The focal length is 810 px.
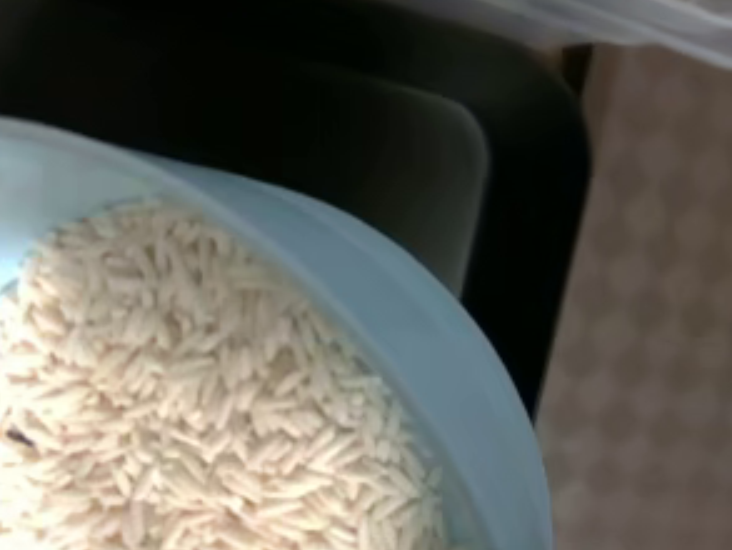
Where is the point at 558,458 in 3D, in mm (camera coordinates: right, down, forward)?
(56, 53, 228)

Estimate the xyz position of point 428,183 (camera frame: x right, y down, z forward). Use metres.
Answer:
(0.017, -0.023, 0.210)

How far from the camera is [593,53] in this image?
0.212 meters

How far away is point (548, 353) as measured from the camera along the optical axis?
218 millimetres

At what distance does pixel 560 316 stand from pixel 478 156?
0.165 ft

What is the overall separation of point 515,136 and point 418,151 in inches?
1.02

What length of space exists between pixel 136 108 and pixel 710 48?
5.02 inches

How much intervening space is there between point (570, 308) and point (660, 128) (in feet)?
0.187

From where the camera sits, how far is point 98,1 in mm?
191

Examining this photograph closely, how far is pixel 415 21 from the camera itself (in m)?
0.193

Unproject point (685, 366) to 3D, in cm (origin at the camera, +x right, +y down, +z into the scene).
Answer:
(9.6, 2.7, 23.3)

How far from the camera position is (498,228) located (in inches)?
8.44

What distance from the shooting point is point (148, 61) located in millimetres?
195

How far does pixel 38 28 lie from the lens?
0.624 feet

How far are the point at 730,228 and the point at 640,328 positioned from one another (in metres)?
0.042

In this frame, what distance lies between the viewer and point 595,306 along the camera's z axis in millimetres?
224

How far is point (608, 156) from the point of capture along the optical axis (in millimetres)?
218
